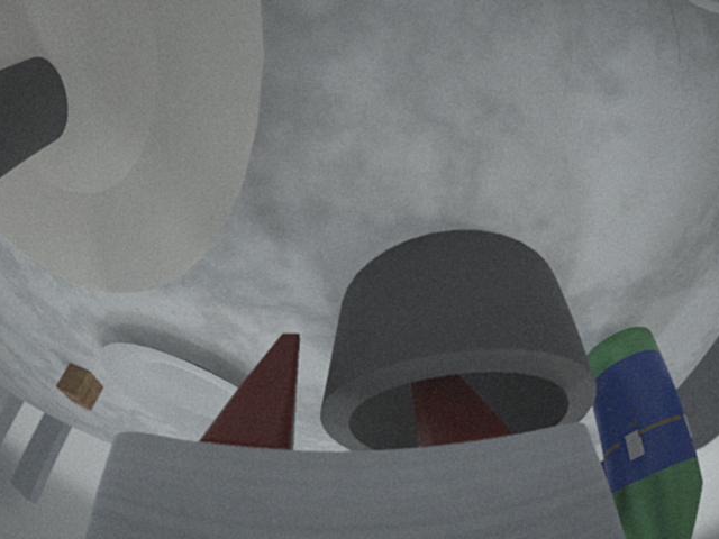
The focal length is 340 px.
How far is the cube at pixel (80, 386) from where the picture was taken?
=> Relative to the camera, the cube at pixel (80, 386) sits at a depth of 228 mm.
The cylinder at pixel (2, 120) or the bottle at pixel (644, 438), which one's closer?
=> Between the bottle at pixel (644, 438) and the cylinder at pixel (2, 120), the one closer to the camera is the cylinder.
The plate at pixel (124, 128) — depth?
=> The estimated depth of the plate at pixel (124, 128) from the camera is 87 mm.
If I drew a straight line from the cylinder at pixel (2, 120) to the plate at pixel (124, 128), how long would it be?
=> The Euclidean distance from the cylinder at pixel (2, 120) to the plate at pixel (124, 128) measures 44 mm.
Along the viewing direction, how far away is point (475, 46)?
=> Point (475, 46) appears at a camera distance of 71 mm.
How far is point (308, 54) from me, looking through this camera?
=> The depth of point (308, 54) is 76 mm.
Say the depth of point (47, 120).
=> Along the camera's viewing axis, point (47, 120) is 72 mm out.
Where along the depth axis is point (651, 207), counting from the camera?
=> In this image, the depth of point (651, 207) is roughly 91 mm.
